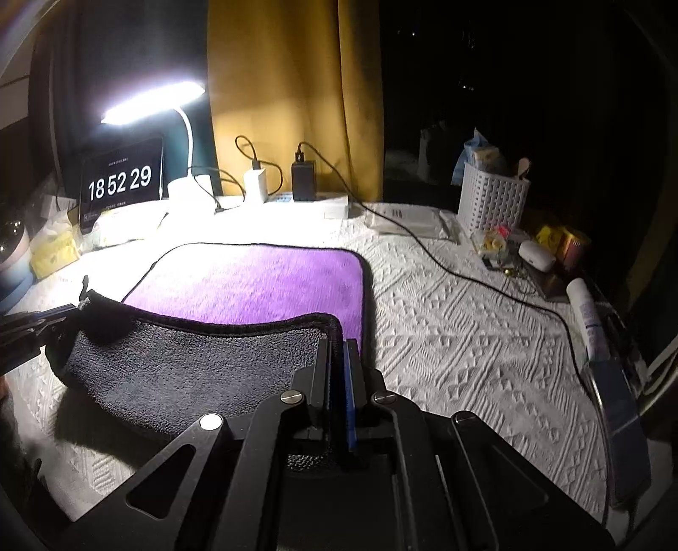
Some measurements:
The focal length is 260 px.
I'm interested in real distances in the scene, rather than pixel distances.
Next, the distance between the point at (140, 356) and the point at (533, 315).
approximately 39.7 centimetres
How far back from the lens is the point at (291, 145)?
approximately 42.8 centimetres
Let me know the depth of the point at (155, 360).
approximately 15.6 centimetres
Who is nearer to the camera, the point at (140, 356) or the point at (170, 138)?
the point at (140, 356)
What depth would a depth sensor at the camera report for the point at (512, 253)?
approximately 32.8 centimetres
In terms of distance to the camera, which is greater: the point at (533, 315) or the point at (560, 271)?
the point at (560, 271)
